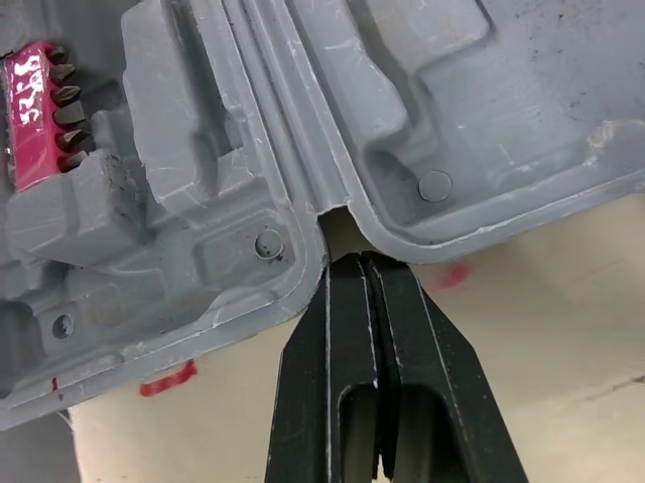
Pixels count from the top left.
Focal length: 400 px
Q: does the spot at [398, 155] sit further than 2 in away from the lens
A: yes
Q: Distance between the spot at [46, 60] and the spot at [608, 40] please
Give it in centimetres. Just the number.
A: 16.0
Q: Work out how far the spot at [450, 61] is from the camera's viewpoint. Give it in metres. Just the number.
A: 0.100
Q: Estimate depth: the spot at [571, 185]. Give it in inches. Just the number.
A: 3.1
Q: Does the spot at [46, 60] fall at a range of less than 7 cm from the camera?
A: no
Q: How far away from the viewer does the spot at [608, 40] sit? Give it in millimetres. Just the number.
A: 93
